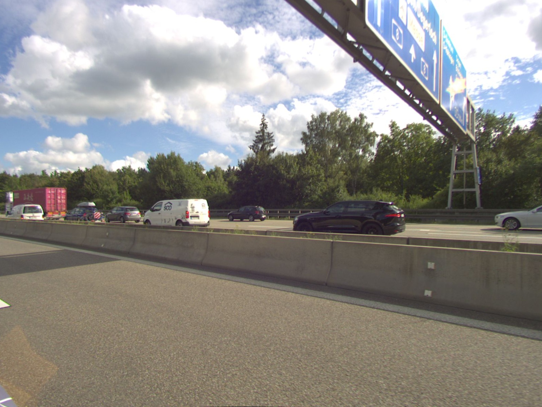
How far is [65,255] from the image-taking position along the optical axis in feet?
34.1

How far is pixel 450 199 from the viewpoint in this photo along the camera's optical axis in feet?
91.4

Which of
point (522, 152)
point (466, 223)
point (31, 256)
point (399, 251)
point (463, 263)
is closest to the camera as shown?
point (463, 263)

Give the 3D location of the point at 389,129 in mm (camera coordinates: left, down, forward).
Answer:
(-18040, -11006, 53118)

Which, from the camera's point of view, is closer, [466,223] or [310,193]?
[466,223]

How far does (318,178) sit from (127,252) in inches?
1282

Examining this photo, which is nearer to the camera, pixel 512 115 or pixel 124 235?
pixel 124 235

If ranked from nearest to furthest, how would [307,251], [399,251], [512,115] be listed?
[399,251]
[307,251]
[512,115]

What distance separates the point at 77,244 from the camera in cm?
1277

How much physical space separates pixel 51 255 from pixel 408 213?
12.5m

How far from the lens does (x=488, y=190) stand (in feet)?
101

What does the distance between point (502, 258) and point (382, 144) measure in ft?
168

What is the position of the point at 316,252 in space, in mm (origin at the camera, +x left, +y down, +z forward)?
(-882, 926, 6642)

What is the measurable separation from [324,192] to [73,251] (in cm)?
3578

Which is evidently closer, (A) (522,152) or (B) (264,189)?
(A) (522,152)

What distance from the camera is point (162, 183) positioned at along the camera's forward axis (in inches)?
2201

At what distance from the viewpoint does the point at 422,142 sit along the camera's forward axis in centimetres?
4982

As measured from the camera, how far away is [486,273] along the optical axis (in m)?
4.97

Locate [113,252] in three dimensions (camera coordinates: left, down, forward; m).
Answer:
(5.29, 1.59, 11.00)

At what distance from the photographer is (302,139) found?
5731 centimetres

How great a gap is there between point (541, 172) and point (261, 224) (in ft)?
70.8

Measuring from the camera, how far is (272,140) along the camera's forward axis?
2330 inches

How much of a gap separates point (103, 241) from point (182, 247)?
438 cm
